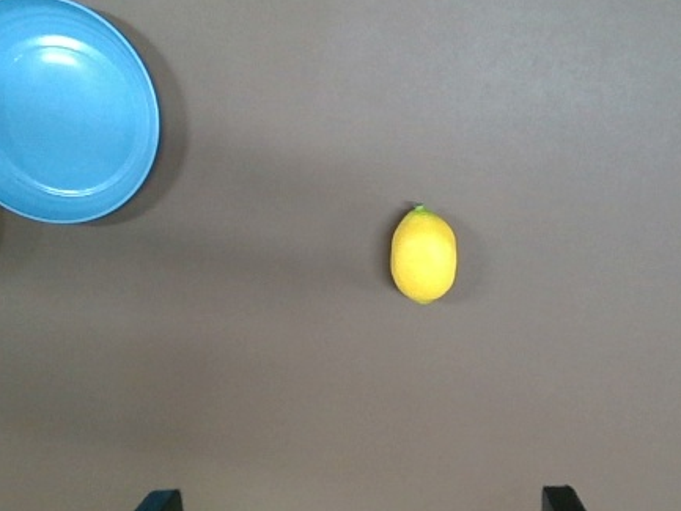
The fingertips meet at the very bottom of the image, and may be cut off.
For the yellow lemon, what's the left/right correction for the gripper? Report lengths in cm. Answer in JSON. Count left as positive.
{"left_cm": -3.2}
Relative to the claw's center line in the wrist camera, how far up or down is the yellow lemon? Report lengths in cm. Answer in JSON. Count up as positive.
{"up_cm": 3.4}
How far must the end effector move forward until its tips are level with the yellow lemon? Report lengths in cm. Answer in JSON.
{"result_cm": 37.0}
